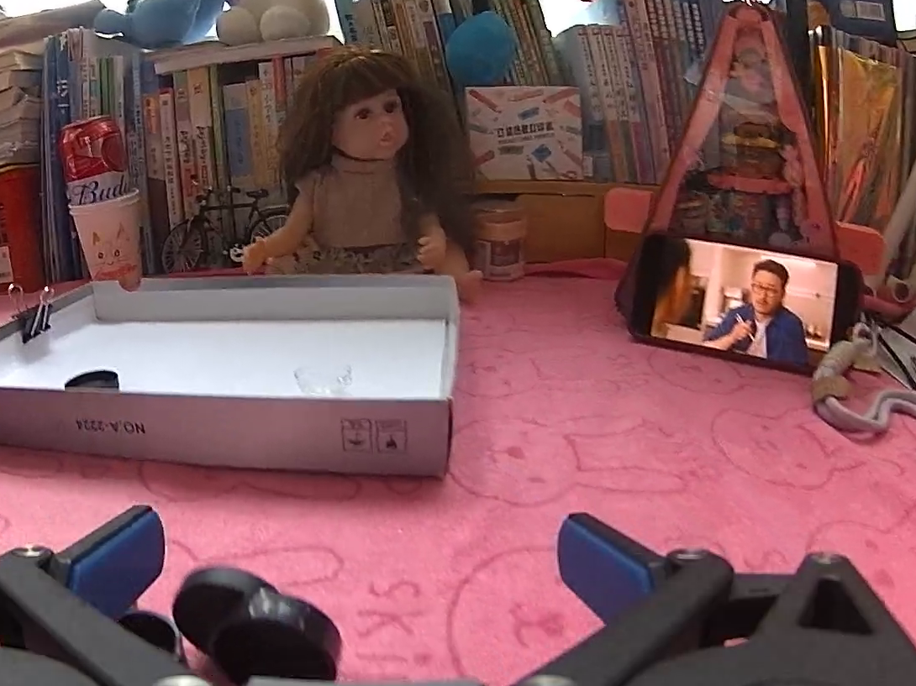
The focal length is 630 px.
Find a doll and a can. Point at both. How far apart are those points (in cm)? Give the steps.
Doll: at (376, 164), depth ≈ 54.5 cm
Can: at (91, 149), depth ≈ 57.1 cm
Gap in the image plane ≈ 29.3 cm
Depth gap = 57.1 - 54.5 = 2.6 cm
Total distance = sqrt(gap in the image plane^2 + depth gap^2) = sqrt(29.3^2 + 2.6^2) = 29.4 cm
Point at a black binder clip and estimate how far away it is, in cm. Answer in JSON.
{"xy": [35, 323], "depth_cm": 41.7}
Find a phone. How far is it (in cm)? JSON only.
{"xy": [768, 308], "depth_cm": 36.0}
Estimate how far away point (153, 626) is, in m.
0.160
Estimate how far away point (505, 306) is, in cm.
50.6
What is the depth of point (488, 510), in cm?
23.9
